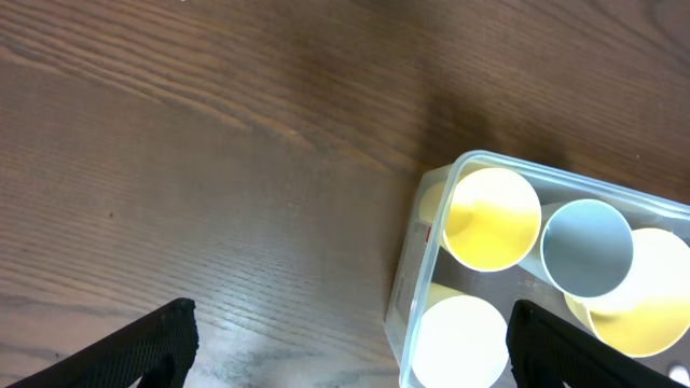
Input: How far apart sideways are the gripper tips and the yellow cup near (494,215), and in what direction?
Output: right by 12.6 cm
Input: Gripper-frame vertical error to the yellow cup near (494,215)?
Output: down by 7.6 cm
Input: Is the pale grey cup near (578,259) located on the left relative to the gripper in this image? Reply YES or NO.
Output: NO
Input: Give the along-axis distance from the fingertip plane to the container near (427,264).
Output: around 12.5 cm
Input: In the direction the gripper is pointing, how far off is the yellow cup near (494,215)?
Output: around 19.3 cm
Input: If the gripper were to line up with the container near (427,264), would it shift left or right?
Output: right
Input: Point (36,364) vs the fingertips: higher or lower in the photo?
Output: lower
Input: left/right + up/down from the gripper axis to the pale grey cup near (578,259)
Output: right by 19.8 cm, then down by 10.9 cm
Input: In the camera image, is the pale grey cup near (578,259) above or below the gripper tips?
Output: above
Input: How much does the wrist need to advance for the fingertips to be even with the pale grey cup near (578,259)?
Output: around 17.3 cm
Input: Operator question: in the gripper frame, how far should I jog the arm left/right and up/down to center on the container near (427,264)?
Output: right by 5.5 cm, then down by 7.7 cm
